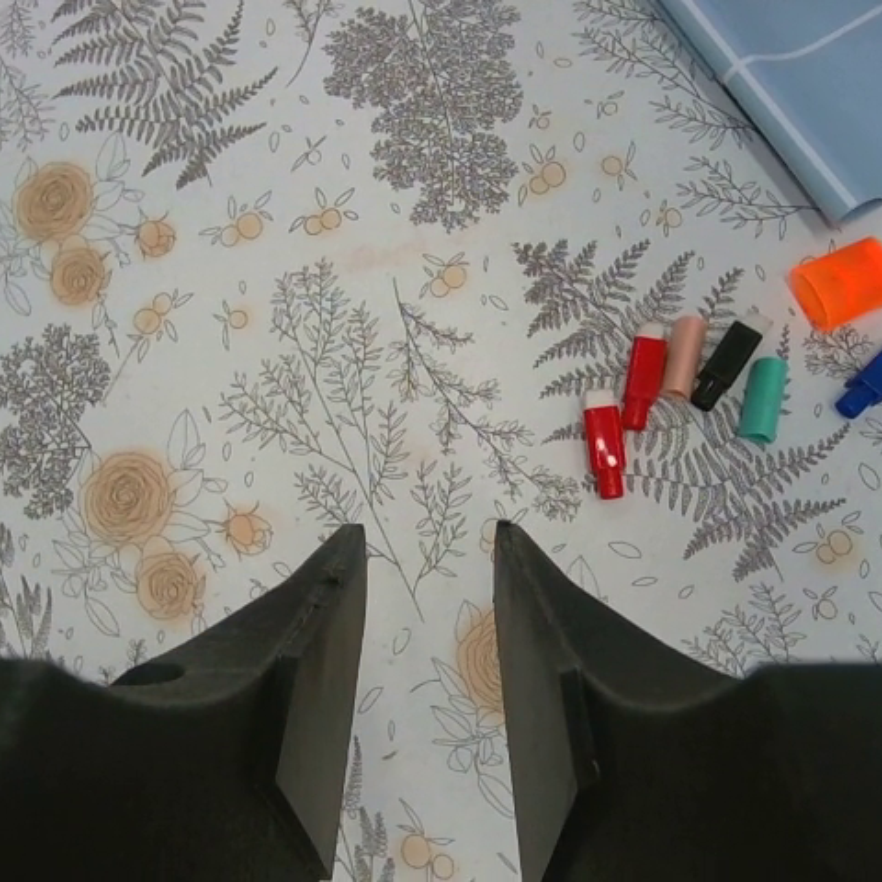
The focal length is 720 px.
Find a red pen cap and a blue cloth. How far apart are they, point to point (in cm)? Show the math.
Red pen cap: pixel (649, 350), depth ~ 26.7 cm
Blue cloth: pixel (873, 96), depth ~ 28.3 cm
Gap across the image ~ 14.0 cm
Depth gap = 28.3 - 26.7 = 1.6 cm
Distance = sqrt(gap across the image**2 + depth gap**2) = sqrt(14.0**2 + 1.6**2) = 14.1 cm
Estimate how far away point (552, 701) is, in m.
0.072
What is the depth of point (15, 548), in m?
0.303
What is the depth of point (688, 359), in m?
0.267
